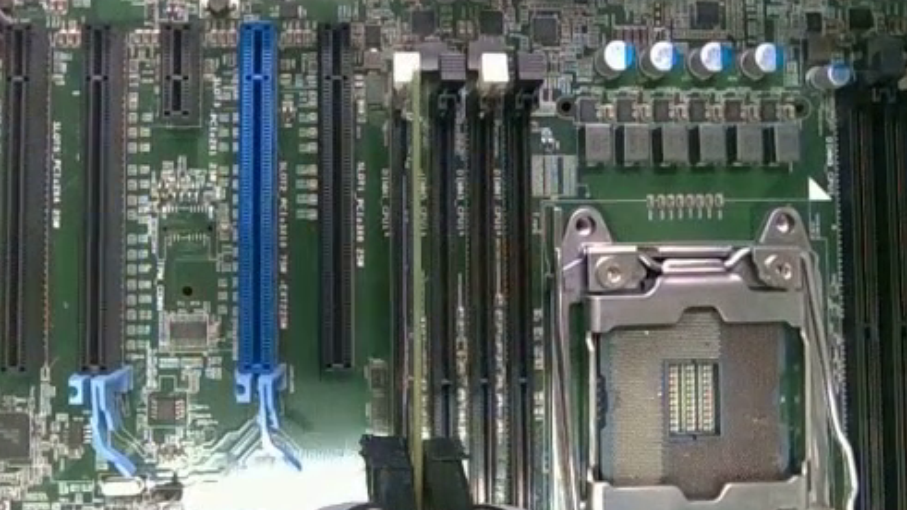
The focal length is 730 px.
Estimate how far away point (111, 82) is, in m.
0.19
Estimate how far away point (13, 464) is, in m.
0.19
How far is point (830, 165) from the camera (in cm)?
20.2
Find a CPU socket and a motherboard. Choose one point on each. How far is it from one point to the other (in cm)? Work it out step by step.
CPU socket: pixel (706, 431), depth: about 19.5 cm
Motherboard: pixel (242, 187), depth: about 19.0 cm
Offset across the image: about 14.0 cm
Depth offset = 19.5 - 19.0 = 0.5 cm
Distance = sqrt(offset across the image^2 + depth offset^2) = sqrt(14.0^2 + 0.5^2) = 14.0 cm
